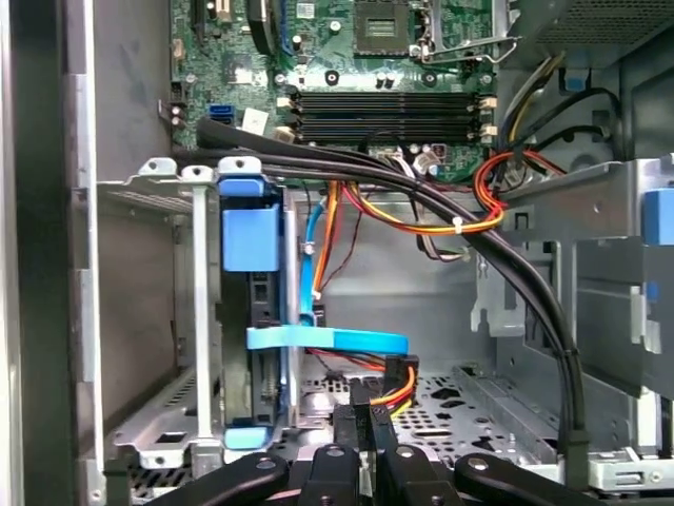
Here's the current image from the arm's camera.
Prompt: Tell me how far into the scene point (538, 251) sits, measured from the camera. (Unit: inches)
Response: Depth: 10.1 inches.

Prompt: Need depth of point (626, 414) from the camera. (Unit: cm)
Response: The camera is 18.5 centimeters from point (626, 414).

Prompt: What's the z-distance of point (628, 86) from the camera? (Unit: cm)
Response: Its depth is about 32.3 centimeters.

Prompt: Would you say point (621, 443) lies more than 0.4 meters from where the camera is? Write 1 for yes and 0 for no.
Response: 0

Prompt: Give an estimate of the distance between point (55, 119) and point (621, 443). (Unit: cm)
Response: Roughly 27.4 centimeters in a straight line.

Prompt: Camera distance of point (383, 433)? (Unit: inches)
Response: Depth: 5.0 inches.

